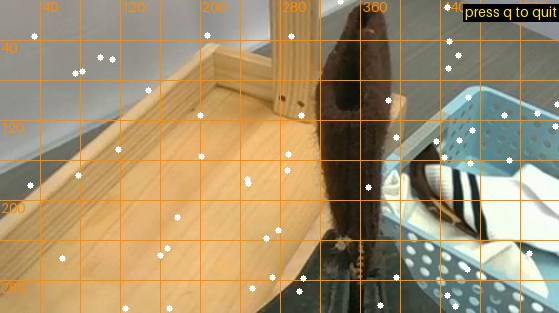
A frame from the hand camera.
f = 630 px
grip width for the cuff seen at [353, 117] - 1.2 cm
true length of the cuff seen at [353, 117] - 4.8 cm
